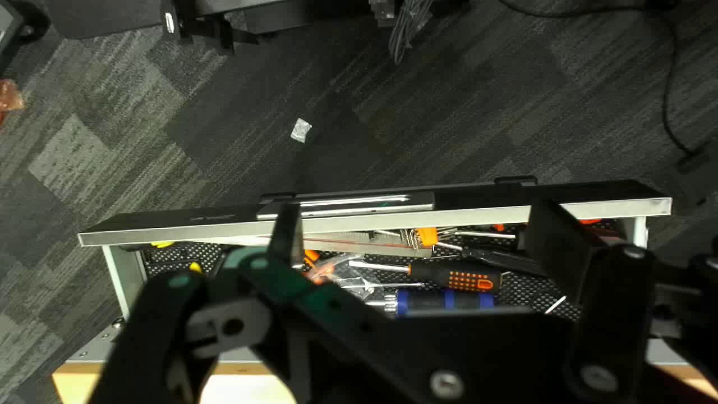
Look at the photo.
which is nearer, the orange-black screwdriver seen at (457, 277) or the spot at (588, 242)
The spot at (588, 242).

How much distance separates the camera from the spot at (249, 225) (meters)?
0.476 meters.

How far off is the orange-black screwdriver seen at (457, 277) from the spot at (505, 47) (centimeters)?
86.6 centimeters.

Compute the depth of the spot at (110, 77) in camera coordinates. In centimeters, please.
137.8 centimeters.

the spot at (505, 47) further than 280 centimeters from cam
No.

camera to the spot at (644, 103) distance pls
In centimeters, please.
110.1 centimeters.

